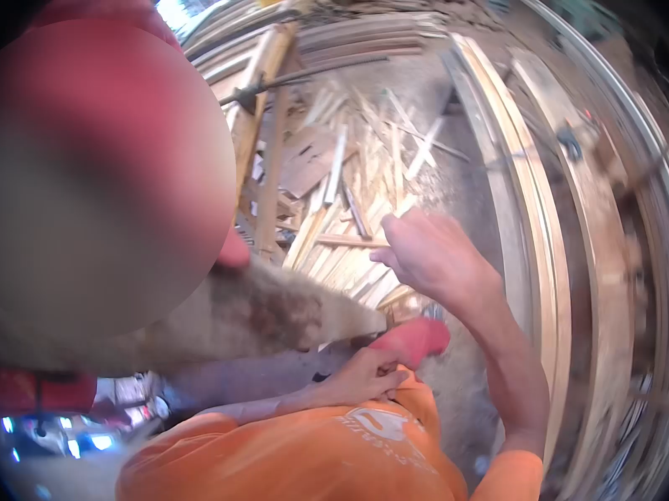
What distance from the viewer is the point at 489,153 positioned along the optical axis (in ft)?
3.388

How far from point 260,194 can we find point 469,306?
1.092 metres

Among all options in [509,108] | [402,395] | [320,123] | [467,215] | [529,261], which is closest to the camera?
[402,395]

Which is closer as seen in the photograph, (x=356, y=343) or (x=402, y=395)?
(x=402, y=395)

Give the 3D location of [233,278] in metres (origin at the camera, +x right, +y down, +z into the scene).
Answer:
(-0.066, 0.017, 0.158)

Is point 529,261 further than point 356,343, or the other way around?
point 356,343

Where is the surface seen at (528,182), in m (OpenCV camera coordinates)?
(0.836, -0.315, 0.856)

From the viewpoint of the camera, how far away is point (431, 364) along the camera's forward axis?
4.113 ft

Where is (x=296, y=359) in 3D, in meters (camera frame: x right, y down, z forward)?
(-0.241, 0.685, 1.503)

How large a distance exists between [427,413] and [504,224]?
0.879 meters

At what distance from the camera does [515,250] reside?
906 millimetres

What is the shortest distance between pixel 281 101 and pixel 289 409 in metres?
1.553

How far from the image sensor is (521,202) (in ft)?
2.910

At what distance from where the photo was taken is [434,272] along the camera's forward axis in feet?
0.668

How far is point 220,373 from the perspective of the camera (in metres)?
1.559

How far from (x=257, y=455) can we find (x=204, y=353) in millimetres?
121

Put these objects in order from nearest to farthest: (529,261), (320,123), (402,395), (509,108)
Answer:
1. (402,395)
2. (529,261)
3. (509,108)
4. (320,123)

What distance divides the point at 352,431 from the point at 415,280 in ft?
0.588

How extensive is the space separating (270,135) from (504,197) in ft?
3.846

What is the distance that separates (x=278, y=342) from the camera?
202 mm

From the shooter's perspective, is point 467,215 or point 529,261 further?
point 467,215

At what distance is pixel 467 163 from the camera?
150.4cm

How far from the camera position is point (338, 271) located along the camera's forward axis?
1320 mm
